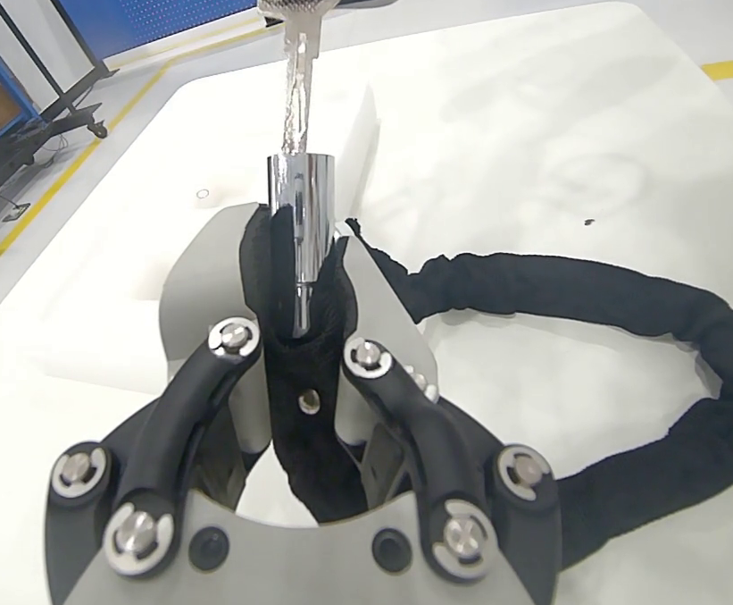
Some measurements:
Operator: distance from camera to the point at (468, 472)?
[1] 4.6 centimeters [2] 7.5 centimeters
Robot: [2] 7.5 centimeters
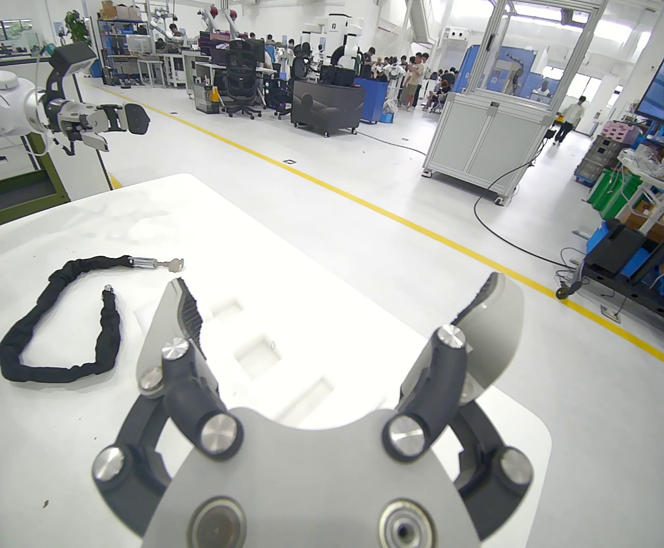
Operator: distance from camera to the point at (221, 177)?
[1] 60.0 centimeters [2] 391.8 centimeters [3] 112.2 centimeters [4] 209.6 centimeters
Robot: [4] 209.6 centimeters
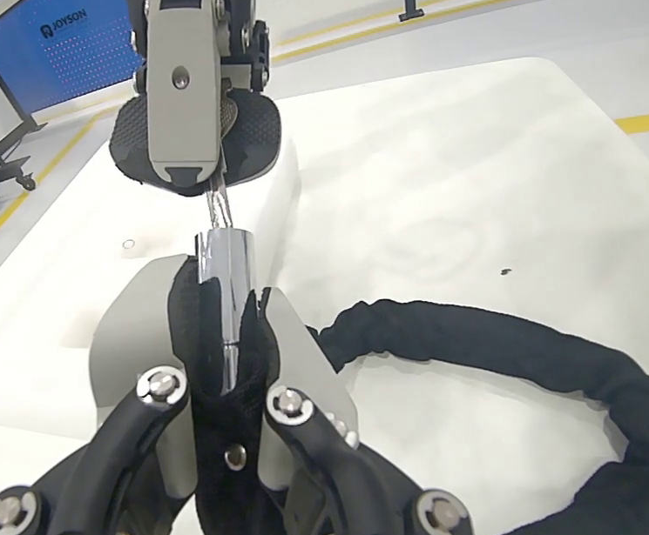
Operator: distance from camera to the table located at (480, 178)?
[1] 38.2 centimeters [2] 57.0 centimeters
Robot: [1] 38.2 centimeters
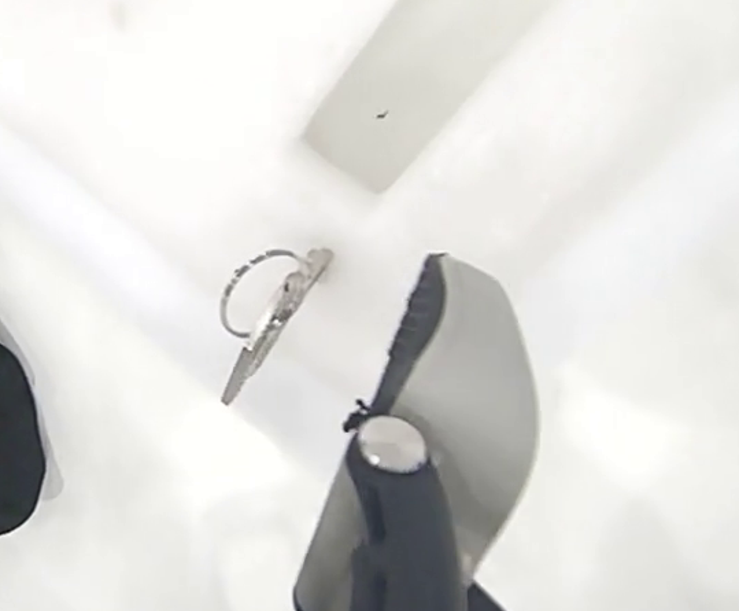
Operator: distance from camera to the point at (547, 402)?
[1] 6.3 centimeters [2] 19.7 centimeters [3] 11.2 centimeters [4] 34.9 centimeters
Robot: [2] 19.7 centimeters
